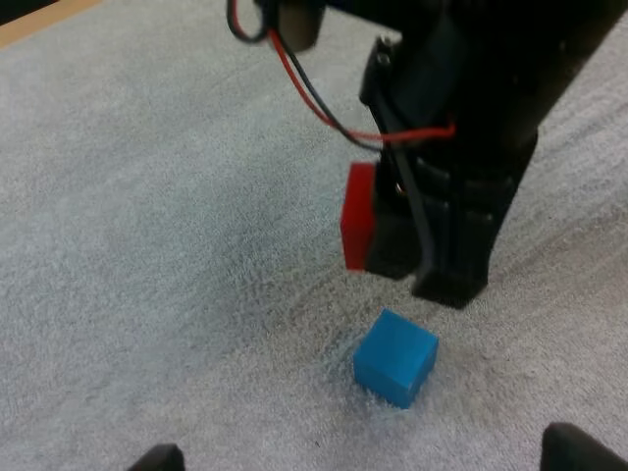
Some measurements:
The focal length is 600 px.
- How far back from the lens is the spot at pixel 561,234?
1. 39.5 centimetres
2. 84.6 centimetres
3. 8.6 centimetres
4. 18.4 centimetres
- 1
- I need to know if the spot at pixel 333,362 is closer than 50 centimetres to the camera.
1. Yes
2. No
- 1
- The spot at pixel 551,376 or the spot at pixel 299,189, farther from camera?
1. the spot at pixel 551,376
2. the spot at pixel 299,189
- 2
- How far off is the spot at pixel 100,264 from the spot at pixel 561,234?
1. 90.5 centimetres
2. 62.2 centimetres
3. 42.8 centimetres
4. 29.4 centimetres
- 4
